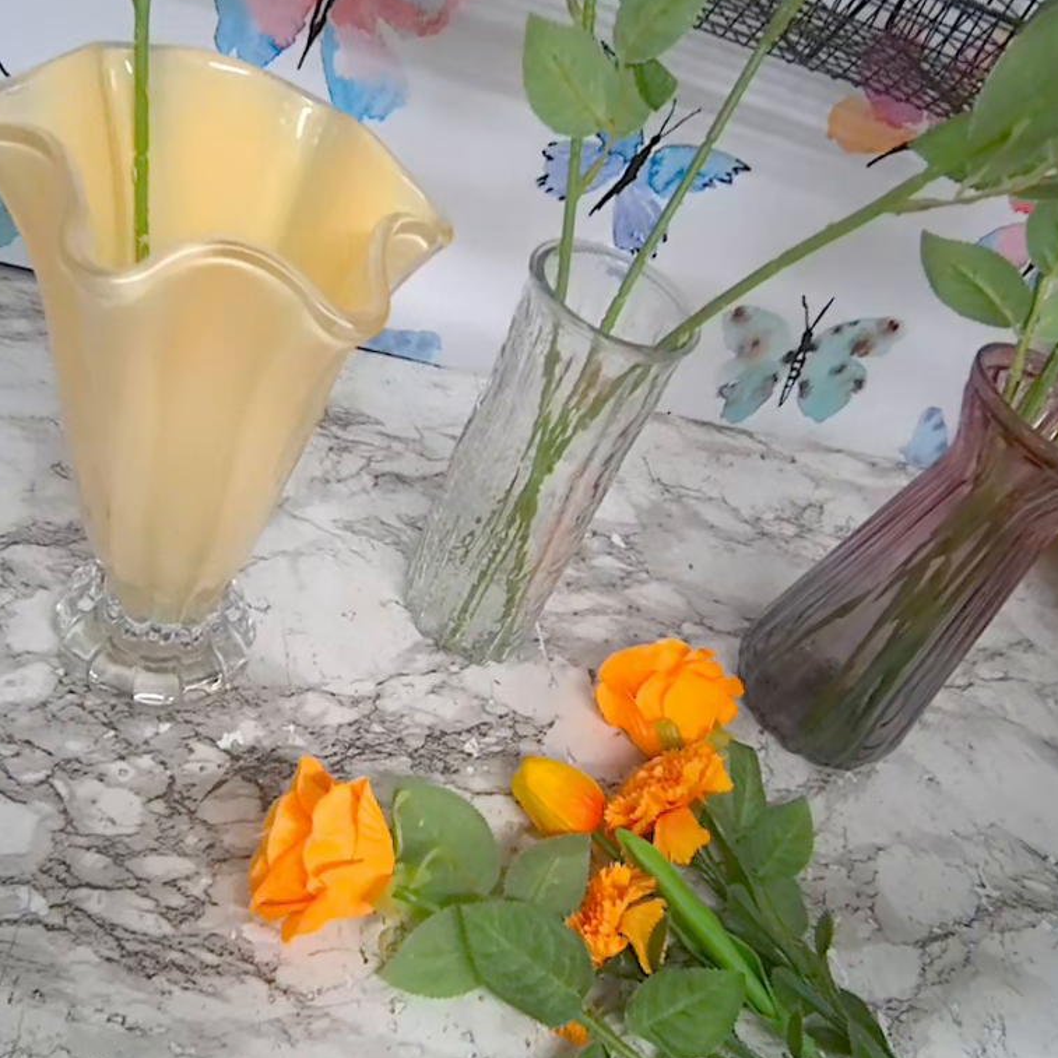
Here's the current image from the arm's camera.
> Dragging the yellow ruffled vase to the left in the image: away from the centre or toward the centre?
away from the centre
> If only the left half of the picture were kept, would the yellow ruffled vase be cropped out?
no
